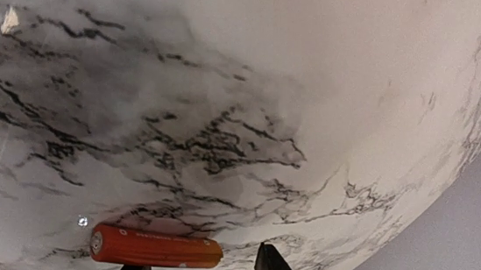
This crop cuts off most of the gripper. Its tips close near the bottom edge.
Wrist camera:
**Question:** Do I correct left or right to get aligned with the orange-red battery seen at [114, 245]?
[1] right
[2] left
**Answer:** 2

